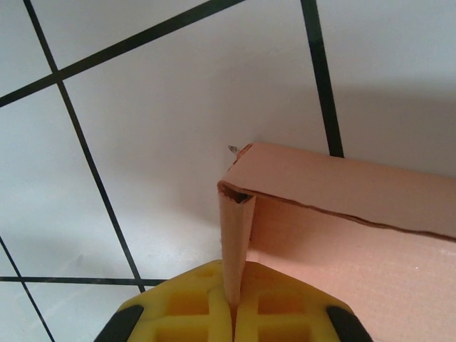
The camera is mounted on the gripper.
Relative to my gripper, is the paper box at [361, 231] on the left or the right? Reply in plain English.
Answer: Right.
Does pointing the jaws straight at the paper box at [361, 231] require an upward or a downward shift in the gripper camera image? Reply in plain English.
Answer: Shift up, then it points at the paper box at [361, 231].
